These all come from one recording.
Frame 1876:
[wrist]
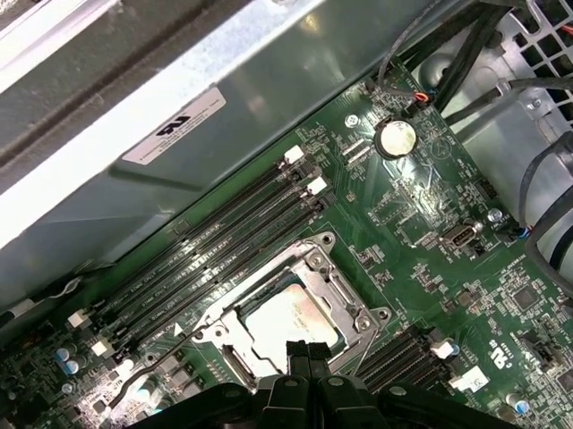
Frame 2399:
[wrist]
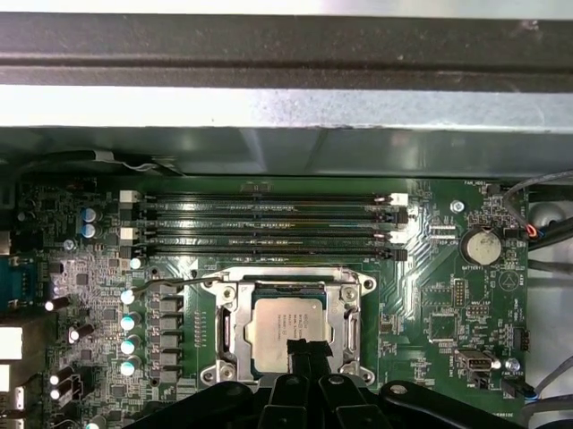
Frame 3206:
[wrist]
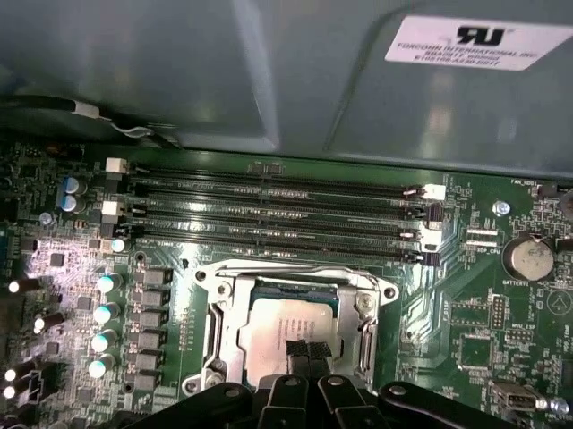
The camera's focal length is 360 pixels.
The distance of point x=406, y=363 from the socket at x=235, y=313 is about 8.8 centimetres.
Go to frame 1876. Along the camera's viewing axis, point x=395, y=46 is 16.7 centimetres out.
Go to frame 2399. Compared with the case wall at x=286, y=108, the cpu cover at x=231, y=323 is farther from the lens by 14.2 centimetres.
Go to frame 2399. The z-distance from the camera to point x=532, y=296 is 22.5 centimetres.
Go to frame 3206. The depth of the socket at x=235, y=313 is 17.0 centimetres.
